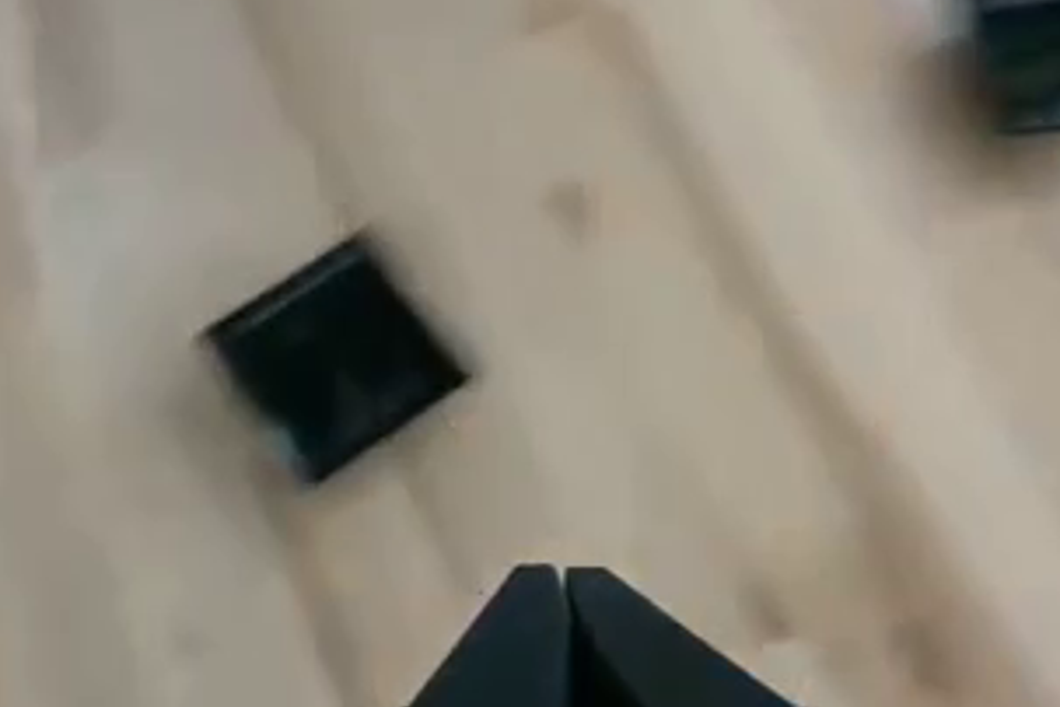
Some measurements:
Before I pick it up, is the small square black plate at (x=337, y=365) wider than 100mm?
No.

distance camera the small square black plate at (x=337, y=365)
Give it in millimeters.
353

